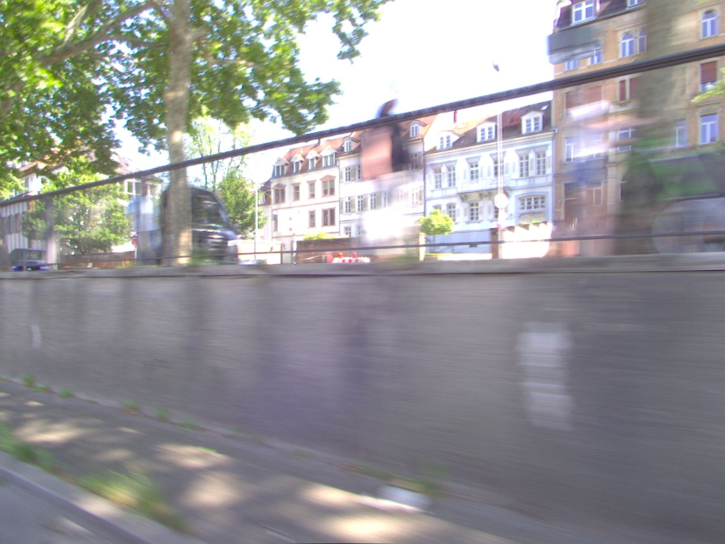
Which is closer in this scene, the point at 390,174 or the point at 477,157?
the point at 477,157

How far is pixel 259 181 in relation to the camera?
12.5 ft

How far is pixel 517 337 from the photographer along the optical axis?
103 inches

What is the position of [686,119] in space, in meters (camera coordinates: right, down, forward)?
(1.66, -0.75, 2.40)

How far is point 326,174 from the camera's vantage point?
347 centimetres

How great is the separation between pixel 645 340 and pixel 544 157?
1106 millimetres

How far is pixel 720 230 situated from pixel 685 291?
1.03m

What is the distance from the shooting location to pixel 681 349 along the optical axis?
228 centimetres

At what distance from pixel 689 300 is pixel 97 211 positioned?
5595 millimetres

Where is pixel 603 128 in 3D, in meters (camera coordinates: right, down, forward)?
(1.35, -0.77, 2.60)

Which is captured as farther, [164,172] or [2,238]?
[2,238]

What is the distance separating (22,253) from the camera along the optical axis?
239 inches

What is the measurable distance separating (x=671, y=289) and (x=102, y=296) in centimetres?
501

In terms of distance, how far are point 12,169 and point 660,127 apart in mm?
32045

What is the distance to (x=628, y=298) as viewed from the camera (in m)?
2.37

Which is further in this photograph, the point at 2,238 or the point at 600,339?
the point at 2,238

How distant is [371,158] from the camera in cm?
334

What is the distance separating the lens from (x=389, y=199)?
3.89 m

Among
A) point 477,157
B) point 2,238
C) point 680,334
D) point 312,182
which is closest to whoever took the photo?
point 680,334

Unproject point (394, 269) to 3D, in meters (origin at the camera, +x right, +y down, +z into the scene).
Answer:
(0.21, -0.02, 3.09)

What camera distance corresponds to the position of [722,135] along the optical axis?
7.69 ft

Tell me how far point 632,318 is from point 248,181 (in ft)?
9.74

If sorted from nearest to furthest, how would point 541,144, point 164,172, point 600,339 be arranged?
point 600,339, point 541,144, point 164,172
